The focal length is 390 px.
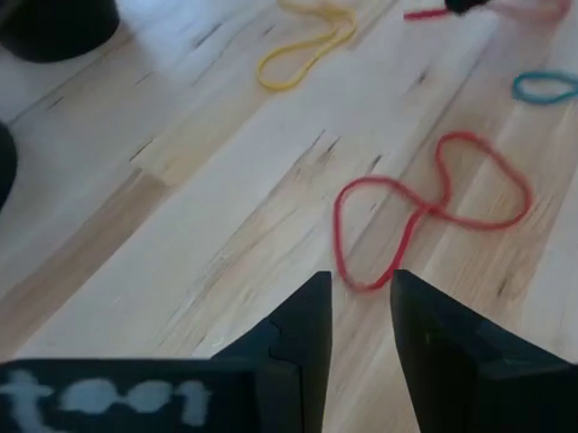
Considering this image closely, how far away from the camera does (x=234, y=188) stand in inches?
8.33

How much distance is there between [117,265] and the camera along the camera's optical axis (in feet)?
0.641

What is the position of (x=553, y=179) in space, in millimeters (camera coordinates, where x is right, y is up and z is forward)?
(138, 19, 190)

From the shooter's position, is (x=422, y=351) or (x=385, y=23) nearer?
(x=422, y=351)

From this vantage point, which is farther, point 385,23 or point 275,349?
point 385,23

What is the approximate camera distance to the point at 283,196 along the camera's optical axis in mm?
205

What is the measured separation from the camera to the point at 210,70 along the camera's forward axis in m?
0.268

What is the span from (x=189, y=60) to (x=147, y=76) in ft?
0.098

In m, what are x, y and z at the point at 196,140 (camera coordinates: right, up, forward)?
(-0.053, 0.044, 0.234)

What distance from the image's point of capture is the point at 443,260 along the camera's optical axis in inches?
6.86

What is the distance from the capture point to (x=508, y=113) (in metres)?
0.217

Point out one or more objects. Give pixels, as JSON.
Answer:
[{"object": "red figure-eight rubber band", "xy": [431, 211]}]

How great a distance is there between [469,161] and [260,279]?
0.414ft

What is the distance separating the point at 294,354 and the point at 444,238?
0.460ft

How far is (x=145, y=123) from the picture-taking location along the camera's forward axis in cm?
24.7

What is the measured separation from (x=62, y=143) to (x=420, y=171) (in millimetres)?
210

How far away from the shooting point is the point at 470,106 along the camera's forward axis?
223 millimetres

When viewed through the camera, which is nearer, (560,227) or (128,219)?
(560,227)
